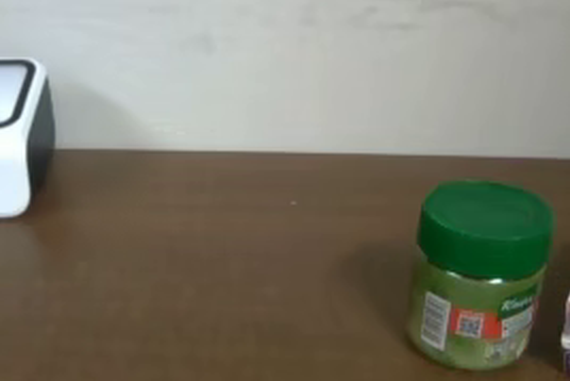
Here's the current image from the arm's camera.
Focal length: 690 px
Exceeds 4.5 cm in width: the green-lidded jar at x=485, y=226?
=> Yes.
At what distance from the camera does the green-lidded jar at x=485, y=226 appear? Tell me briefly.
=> From where the picture was taken, the green-lidded jar at x=485, y=226 is about 33.3 cm away.
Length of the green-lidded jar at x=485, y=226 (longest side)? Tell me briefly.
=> Judging from the image, the green-lidded jar at x=485, y=226 is about 9.7 cm long.
